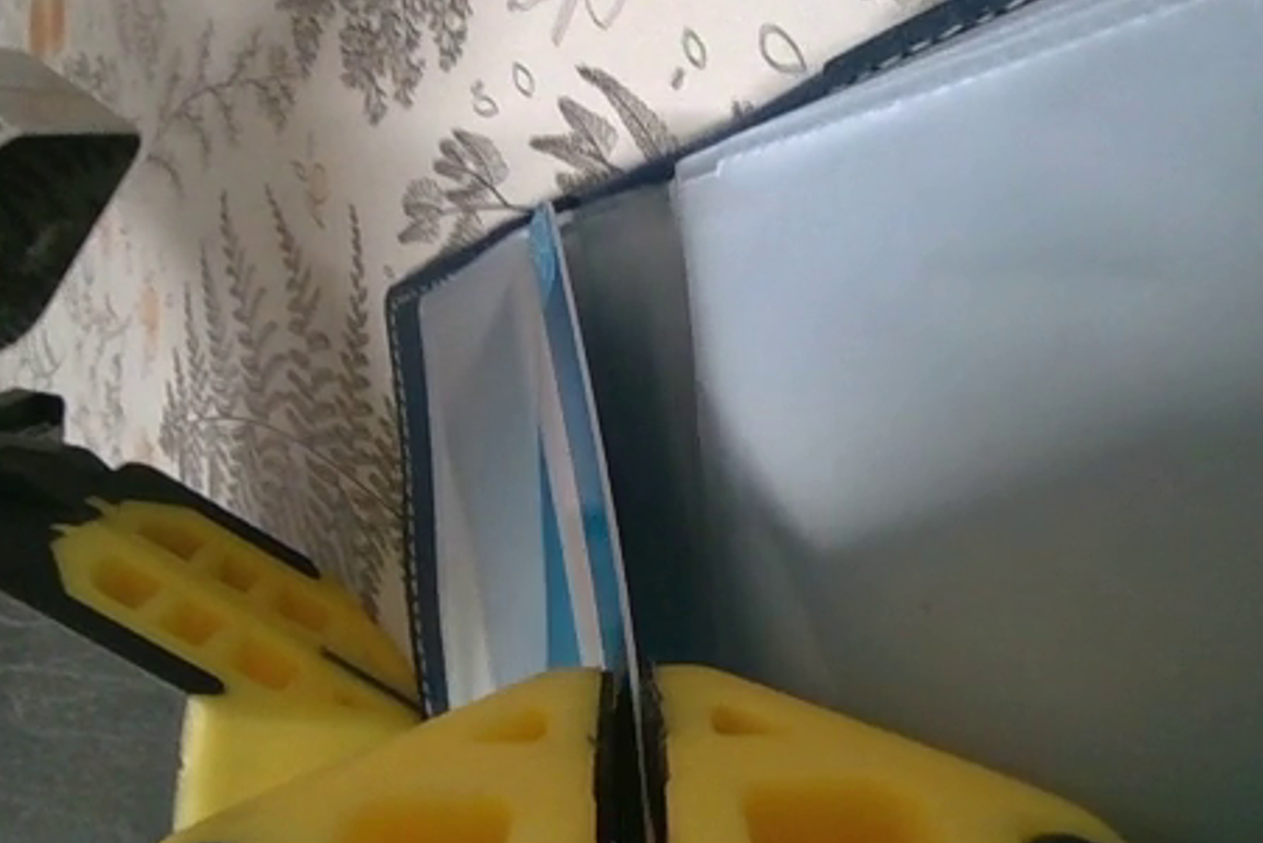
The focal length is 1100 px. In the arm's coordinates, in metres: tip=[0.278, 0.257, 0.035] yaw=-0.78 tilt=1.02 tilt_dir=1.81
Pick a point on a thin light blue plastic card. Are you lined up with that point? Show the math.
Thin light blue plastic card: pixel (575, 443)
Where the gripper would land, going straight down: (798, 672)
Offset right in the picture ≈ -0.019 m
Offset up in the picture ≈ 0.021 m
Picture right, in the arm's axes = (cos(yaw), sin(yaw)) = (cos(-0.78), sin(-0.78)) = (0.711, -0.703)
Picture up, in the arm's axes = (-sin(yaw), cos(yaw)) = (0.703, 0.711)
Move = offset right * picture right + offset up * picture up = -0.019 * (0.711, -0.703) + 0.021 * (0.703, 0.711) = (0.001, 0.028) m
Target = tip + move = (0.278, 0.257) + (0.001, 0.028) = (0.279, 0.285) m
Distance to move = sqrt(0.001^2 + 0.028^2) = 0.028 m
Lined up (within 0.02 m)? 0.028 >= 0.02, so no
